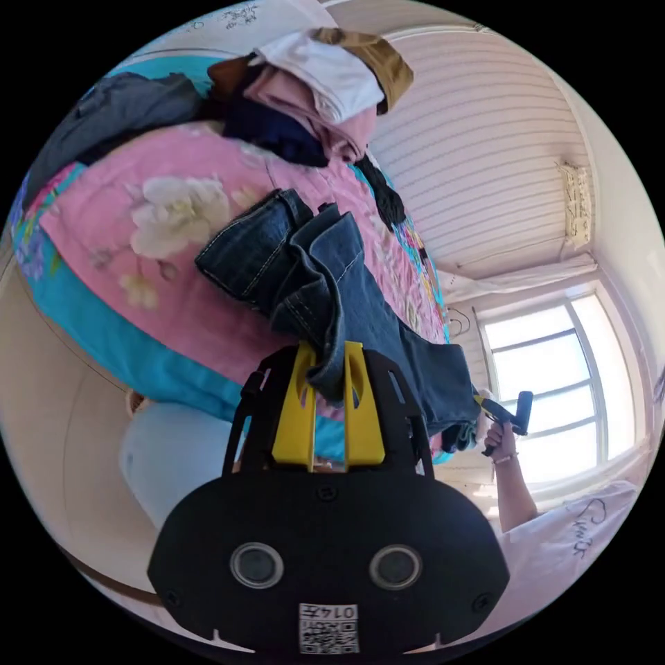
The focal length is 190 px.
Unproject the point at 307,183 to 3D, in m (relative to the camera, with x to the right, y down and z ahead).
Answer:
(-0.069, -0.360, 0.362)

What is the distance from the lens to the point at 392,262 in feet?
2.309

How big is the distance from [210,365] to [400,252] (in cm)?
83.0

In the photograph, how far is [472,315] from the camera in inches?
82.60

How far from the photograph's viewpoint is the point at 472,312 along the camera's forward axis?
2.101 meters

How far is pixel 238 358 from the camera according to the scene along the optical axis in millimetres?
209

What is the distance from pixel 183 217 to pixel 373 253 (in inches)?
20.11

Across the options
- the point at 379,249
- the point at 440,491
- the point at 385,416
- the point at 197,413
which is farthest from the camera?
the point at 379,249

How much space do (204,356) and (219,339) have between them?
25mm

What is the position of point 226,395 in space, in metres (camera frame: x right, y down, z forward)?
(-0.137, 0.070, 0.214)

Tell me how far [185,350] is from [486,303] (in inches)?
110.32

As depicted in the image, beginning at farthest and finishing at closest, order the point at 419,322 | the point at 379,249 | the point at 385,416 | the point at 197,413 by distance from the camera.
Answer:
the point at 419,322
the point at 379,249
the point at 197,413
the point at 385,416

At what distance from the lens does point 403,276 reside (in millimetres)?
764

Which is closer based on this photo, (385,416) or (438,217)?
(385,416)

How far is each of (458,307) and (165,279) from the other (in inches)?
107.74

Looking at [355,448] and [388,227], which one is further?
[388,227]

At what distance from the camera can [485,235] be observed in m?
1.671

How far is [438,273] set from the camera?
2.052 m

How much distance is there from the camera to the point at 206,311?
0.179 meters

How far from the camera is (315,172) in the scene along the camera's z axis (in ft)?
1.307

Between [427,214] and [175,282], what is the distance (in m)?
2.333

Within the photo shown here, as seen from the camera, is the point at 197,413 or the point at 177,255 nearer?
the point at 177,255

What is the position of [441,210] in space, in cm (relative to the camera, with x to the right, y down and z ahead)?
(111.8, -137.7, 163.6)
